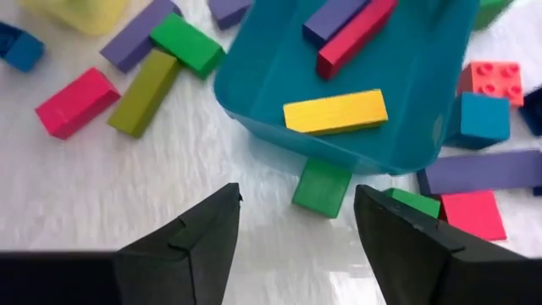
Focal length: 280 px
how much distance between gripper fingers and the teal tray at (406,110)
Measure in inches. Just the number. 5.7
